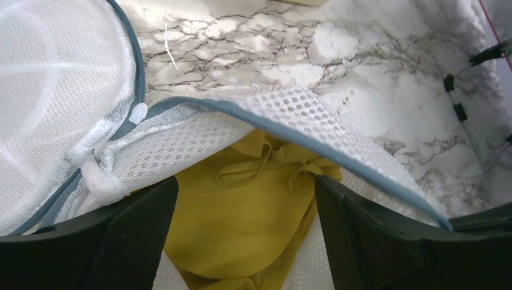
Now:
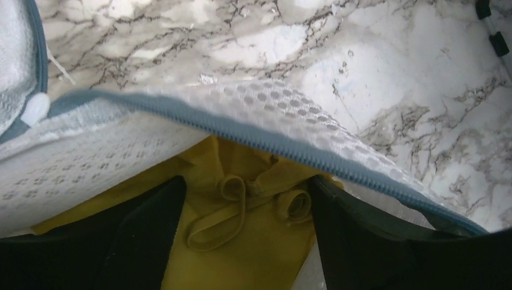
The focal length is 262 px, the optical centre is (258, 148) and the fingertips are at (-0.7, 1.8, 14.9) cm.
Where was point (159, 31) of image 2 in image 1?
[232, 50]
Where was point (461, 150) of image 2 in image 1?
[428, 183]
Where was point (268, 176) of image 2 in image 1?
[289, 150]
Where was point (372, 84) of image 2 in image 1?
[364, 117]
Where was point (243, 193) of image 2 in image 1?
[267, 156]
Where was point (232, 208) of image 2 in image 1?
[254, 163]
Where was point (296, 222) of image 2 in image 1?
[297, 188]
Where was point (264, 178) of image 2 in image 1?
[285, 150]
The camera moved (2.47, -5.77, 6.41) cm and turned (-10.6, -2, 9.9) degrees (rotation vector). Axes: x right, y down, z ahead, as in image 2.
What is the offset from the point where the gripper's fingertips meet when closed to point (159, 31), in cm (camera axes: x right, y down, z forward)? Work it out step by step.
Match in image 1: (232, 50)
Lens distortion: small
Corrected for the turn = (232, 50) rotated by (10.6, 2, -9.9) degrees = (217, -3)
Disparity in x = 217 − 159 = 58 px
Pixels from centre = 217 − 258 = -41 px
Depth = (focal length × move right − pixels from centre × move ahead) ÷ disparity = (262 × 2.47 − (-41) × 6.41) ÷ 58 = (647.14 − (-262.81)) ÷ 58 = 909.95 ÷ 58 = 15.7 cm
Right of the camera = (x − centre x) × depth ÷ focal length = (159 − 258) × 15.7 ÷ 262 = -5.9 cm
Down from the camera = (y − centre y) × depth ÷ focal length = (31 − 148) × 15.7 ÷ 262 = -7.0 cm
From the fingertips = (right, down, depth) − fingertips = (-5.9, -7.0, 15.7) − (-0.7, 1.8, 14.9) = (-5.2, -8.8, 0.8) cm
Between the fingers? no
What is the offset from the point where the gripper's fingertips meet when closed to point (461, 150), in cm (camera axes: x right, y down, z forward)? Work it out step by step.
Match in image 1: (428, 183)
Lens distortion: small
Corrected for the turn = (428, 183) rotated by (10.6, 2, -9.9) degrees = (441, 103)
Disparity in y = 103 − 150 = -47 px
Pixels from centre = 103 − 148 = -45 px
Depth = (focal length × move down − pixels from centre × move ahead) ÷ disparity = (262 × (-5.77) − (-45) × 6.41) ÷ (-47) = (-1511.74 − (-288.45)) ÷ (-47) = -1223.29 ÷ (-47) = 26.0 cm
Right of the camera ≈ 20.4 cm
Down from the camera ≈ 0.2 cm
From the fingertips = (right, down, depth) − fingertips = (20.4, 0.2, 26.0) − (-0.7, 1.8, 14.9) = (21.1, -1.6, 11.1) cm
Between the fingers? no
